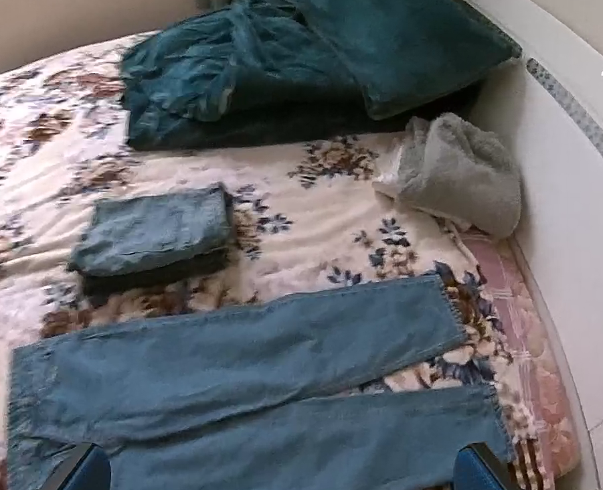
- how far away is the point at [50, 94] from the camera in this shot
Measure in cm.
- ~132.3 centimetres
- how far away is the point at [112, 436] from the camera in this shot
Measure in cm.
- ~59.8 centimetres
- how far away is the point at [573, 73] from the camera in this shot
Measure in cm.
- ~77.7 centimetres
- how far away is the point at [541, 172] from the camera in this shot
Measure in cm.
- ~92.6 centimetres
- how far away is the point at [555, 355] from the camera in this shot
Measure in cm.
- ~82.1 centimetres
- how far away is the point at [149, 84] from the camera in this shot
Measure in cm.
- ~120.2 centimetres
